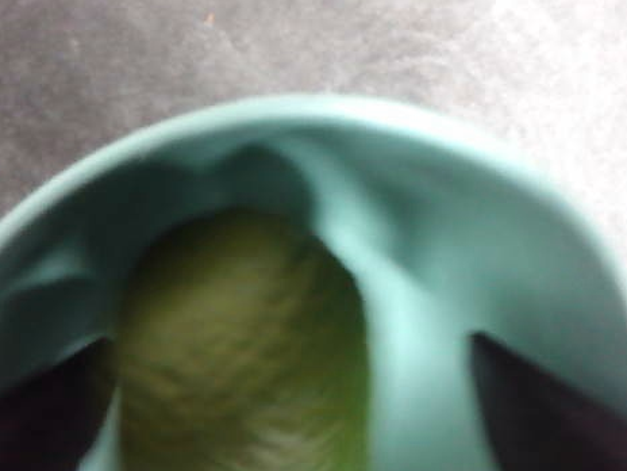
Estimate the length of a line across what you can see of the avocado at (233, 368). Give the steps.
Actual size ~ 4.5 cm
Opposite edges: (112, 368), (368, 368)
Size in pixels = 368 - 112 = 256 px
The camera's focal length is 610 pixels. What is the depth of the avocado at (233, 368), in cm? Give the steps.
Distance = focal length * actual size / size in pixels = 610 * 4.5 / 256 = 10.7 cm
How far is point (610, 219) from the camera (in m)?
0.160
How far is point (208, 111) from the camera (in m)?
0.138
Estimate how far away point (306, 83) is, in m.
0.141
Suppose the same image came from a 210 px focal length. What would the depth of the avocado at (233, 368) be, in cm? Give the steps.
Distance = focal length * actual size / size in pixels = 210 * 4.5 / 256 = 3.7 cm
